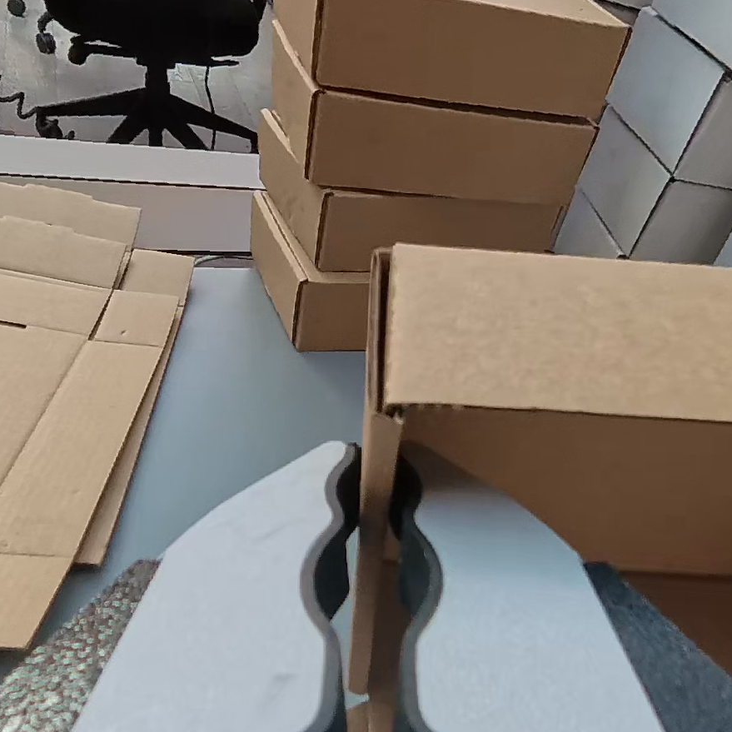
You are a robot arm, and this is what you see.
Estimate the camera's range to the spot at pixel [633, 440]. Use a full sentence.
The spot at pixel [633, 440] lies at roughly 0.149 m from the camera.
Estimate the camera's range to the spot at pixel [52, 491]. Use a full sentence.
The spot at pixel [52, 491] lies at roughly 0.265 m from the camera.
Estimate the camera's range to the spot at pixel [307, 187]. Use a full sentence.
The spot at pixel [307, 187] lies at roughly 0.375 m from the camera.
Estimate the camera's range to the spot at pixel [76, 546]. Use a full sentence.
The spot at pixel [76, 546] lies at roughly 0.242 m from the camera.
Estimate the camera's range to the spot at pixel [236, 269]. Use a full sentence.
The spot at pixel [236, 269] lies at roughly 0.451 m from the camera.
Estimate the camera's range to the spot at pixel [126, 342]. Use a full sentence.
The spot at pixel [126, 342] lies at roughly 0.360 m from the camera.
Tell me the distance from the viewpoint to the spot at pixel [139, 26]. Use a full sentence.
The spot at pixel [139, 26] lies at roughly 1.887 m from the camera.
